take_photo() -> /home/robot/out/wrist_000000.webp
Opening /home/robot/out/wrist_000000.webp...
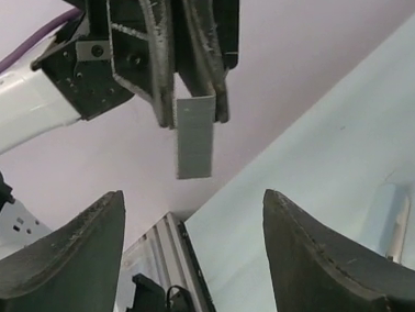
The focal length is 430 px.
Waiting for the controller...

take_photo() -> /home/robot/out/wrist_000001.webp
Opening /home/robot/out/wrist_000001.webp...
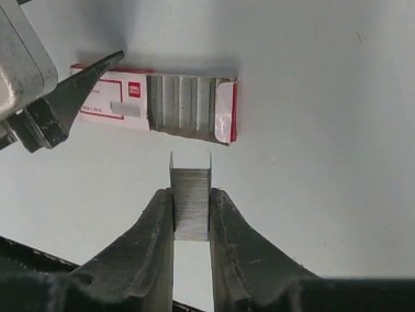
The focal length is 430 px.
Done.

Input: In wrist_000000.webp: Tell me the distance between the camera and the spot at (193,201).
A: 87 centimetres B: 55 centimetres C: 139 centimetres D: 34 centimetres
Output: A
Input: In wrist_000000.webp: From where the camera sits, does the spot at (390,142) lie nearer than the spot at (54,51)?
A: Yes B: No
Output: B
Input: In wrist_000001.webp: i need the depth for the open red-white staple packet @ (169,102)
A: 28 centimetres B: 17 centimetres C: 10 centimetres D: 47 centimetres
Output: A
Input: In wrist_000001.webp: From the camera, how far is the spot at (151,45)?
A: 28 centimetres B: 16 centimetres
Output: A
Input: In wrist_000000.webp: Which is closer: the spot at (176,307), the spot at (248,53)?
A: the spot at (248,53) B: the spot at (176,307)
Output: B
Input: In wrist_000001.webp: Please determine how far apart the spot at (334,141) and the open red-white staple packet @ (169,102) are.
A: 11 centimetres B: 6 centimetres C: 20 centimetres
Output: A
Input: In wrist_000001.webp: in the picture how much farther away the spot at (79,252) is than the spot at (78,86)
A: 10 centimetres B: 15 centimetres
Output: B
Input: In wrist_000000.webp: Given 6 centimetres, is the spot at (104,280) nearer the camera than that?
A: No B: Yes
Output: A
